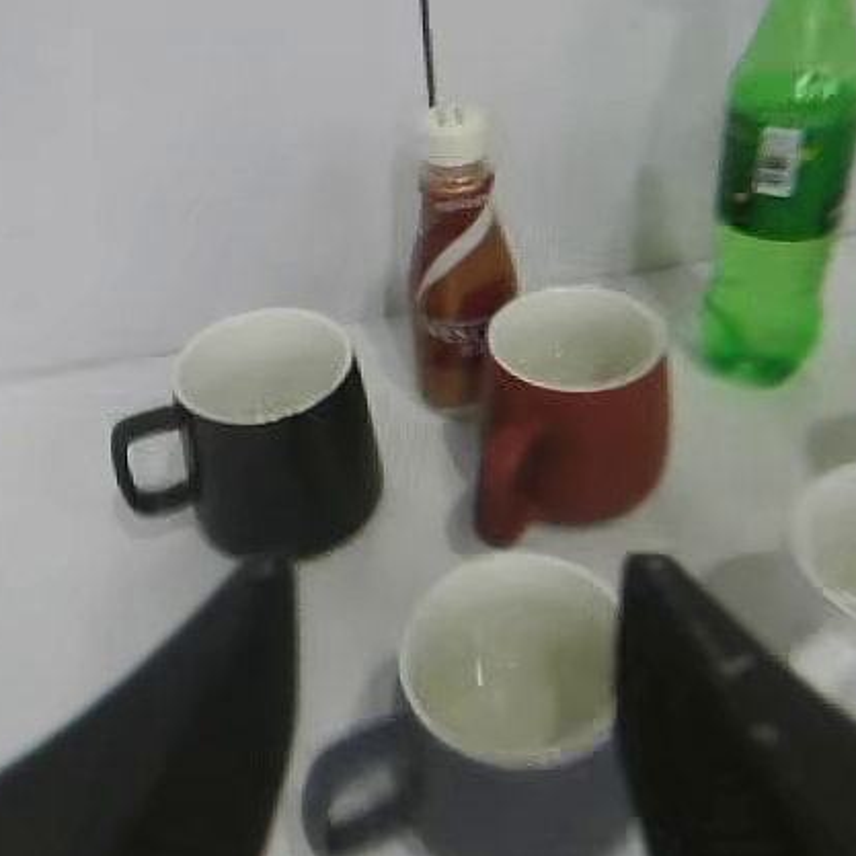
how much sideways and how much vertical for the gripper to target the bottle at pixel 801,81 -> 0.157 metres to the right / 0.029 metres up
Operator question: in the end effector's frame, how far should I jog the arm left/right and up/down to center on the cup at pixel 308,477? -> 0.057 metres to the left / 0.130 metres down
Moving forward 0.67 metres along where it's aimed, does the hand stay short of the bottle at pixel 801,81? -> No
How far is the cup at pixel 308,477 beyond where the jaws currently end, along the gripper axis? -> Roughly 0.289 metres
